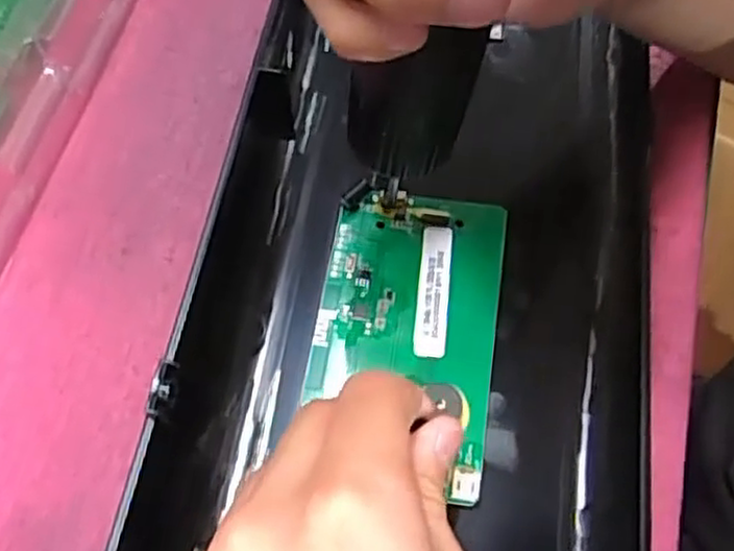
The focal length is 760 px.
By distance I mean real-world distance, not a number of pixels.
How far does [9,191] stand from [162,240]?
0.206 feet

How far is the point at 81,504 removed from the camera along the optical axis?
24.3 centimetres

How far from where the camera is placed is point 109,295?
0.904 feet

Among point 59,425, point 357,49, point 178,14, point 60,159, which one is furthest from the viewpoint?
point 178,14

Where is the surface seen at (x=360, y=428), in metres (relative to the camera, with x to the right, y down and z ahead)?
(-0.002, 0.034, 0.169)

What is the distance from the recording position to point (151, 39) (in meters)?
0.332

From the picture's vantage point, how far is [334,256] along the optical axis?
0.887 ft

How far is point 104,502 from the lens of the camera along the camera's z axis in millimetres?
242

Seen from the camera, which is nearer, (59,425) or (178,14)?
(59,425)

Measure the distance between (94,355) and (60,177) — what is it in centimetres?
7.9

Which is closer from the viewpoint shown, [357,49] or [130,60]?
[357,49]

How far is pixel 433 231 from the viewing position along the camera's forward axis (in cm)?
27.3

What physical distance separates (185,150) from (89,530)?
148mm

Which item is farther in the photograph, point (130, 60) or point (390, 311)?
point (130, 60)

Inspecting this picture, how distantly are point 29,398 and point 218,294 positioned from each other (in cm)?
7.2

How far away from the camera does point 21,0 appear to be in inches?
12.89

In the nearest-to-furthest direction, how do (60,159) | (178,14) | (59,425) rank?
(59,425) → (60,159) → (178,14)

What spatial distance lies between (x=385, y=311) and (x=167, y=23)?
0.172 meters

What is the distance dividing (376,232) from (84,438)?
122 millimetres

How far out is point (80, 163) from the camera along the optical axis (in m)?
0.304

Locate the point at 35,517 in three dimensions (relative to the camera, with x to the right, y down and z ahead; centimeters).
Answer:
(-10.5, 7.7, 24.1)

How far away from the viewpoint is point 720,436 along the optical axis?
0.427 meters

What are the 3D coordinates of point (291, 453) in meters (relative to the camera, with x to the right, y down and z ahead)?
(-0.018, 0.041, 0.177)
